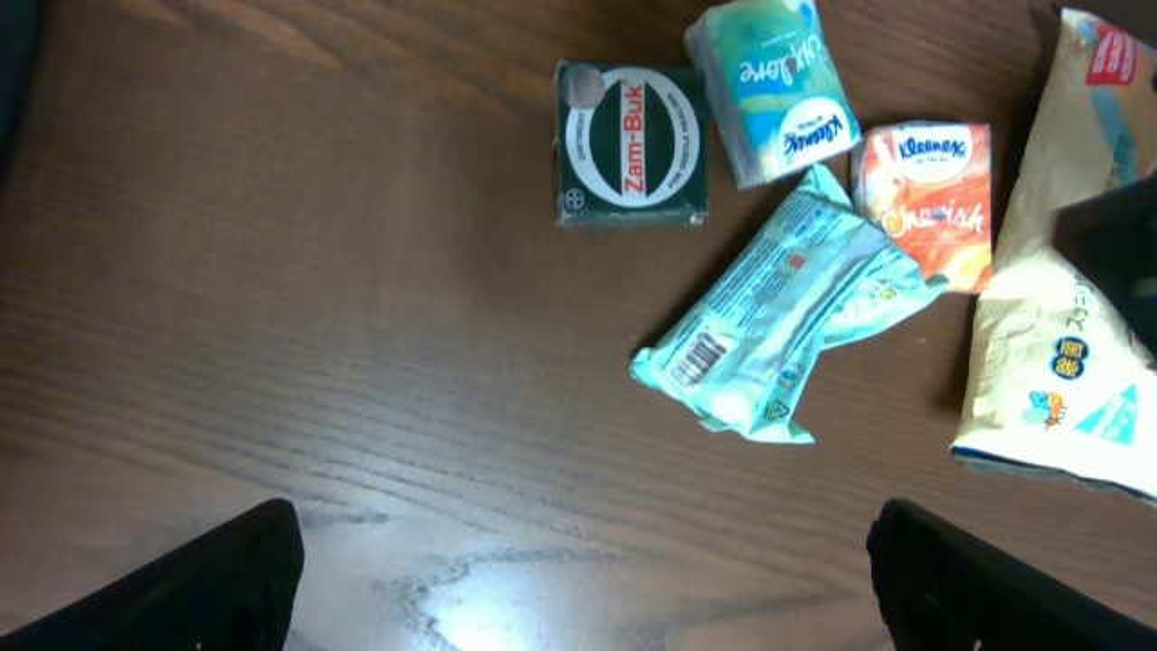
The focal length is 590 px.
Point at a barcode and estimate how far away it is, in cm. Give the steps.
Pixel: (709, 351)
Edge pixels: (678, 382), (715, 340)
Size in the image = sqrt((715 - 678)^2 + (382 - 340)^2) = 56 px
Actual size: about 2.3 cm
Distance = focal length * actual size / size in the image = 590 * 2.3 / 56 = 24.2 cm
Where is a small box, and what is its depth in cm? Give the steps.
Pixel: (633, 107)
Edge pixels: (631, 66), (631, 225)
Size in the image = 225 - 66 = 159 px
Actual size: about 6.4 cm
Distance = focal length * actual size / size in the image = 590 * 6.4 / 159 = 23.7 cm
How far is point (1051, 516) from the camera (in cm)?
29.9
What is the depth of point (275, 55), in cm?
24.1
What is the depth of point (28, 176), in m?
0.230
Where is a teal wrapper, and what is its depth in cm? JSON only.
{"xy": [821, 286], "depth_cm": 24.1}
